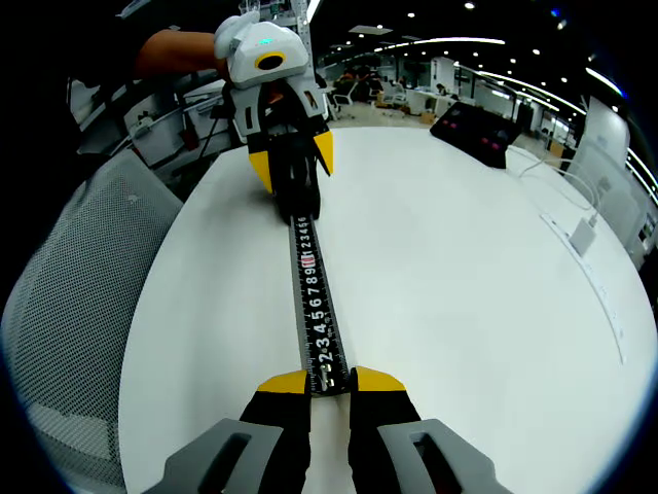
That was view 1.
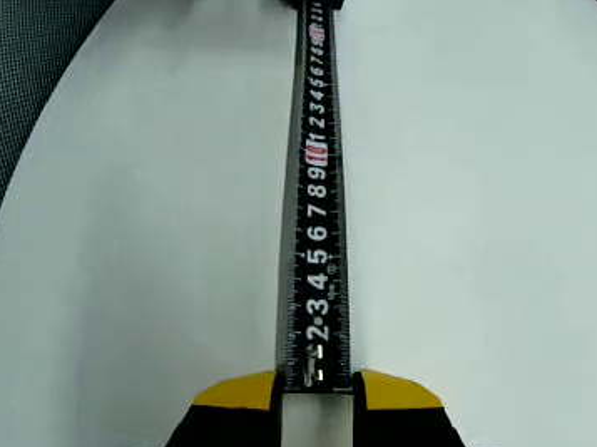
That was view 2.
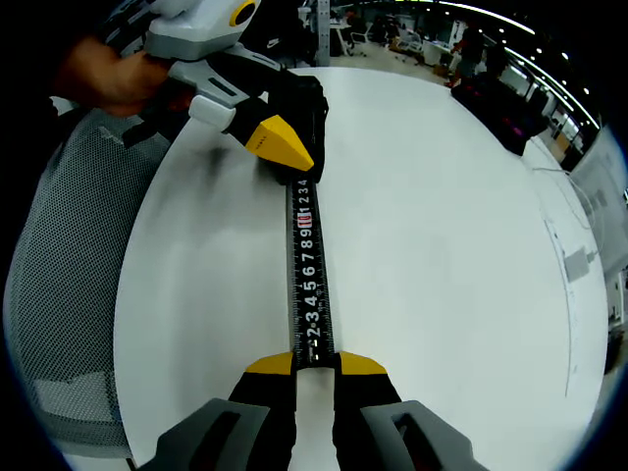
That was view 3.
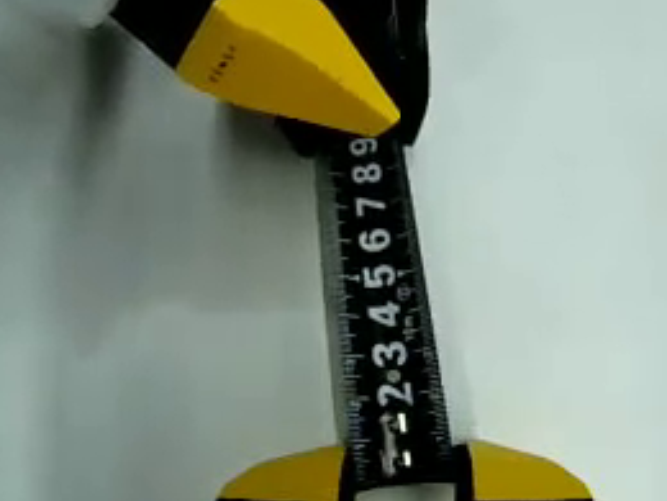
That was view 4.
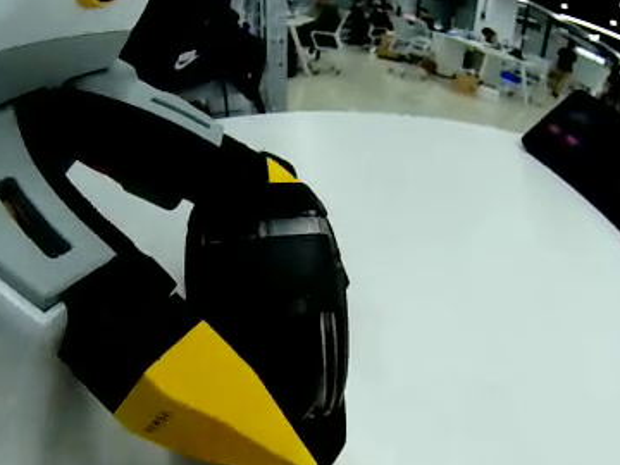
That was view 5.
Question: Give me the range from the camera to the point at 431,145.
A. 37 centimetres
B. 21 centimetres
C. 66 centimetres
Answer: A. 37 centimetres

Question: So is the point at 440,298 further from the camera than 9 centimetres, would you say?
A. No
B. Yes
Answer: B. Yes

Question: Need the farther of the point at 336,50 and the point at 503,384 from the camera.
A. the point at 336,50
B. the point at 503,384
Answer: A. the point at 336,50

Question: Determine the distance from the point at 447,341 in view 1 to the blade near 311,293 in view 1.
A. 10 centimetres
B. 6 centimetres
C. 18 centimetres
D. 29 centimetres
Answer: A. 10 centimetres

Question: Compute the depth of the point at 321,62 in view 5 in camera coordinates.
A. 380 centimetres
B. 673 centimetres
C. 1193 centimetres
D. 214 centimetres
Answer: A. 380 centimetres

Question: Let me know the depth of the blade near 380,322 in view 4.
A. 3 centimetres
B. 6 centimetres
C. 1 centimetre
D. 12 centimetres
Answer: D. 12 centimetres

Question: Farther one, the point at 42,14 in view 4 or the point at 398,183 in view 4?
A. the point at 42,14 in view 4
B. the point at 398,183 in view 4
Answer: A. the point at 42,14 in view 4

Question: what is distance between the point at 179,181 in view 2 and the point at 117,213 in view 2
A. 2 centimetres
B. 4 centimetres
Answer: B. 4 centimetres

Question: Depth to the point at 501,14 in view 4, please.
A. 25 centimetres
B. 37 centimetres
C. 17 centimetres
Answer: C. 17 centimetres

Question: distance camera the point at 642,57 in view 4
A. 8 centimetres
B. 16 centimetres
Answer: B. 16 centimetres

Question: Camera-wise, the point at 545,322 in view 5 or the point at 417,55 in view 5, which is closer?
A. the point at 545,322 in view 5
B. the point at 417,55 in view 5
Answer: A. the point at 545,322 in view 5

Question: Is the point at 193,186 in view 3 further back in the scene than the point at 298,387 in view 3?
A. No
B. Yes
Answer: B. Yes

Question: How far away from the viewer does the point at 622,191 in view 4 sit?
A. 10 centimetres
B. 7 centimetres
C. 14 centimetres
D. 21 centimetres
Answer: C. 14 centimetres

